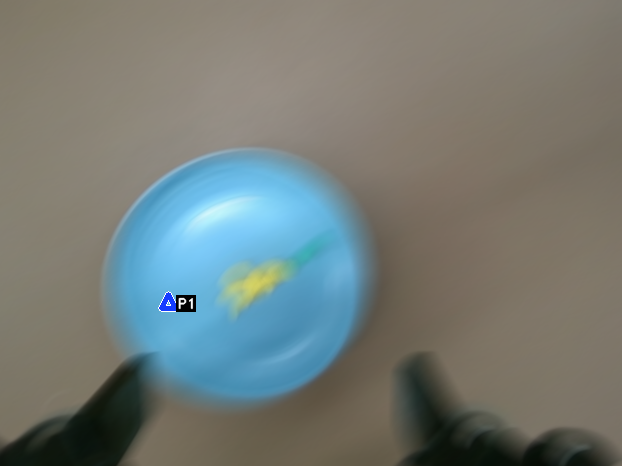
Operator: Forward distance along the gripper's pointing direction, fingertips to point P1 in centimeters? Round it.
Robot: 18
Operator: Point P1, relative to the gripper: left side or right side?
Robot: left
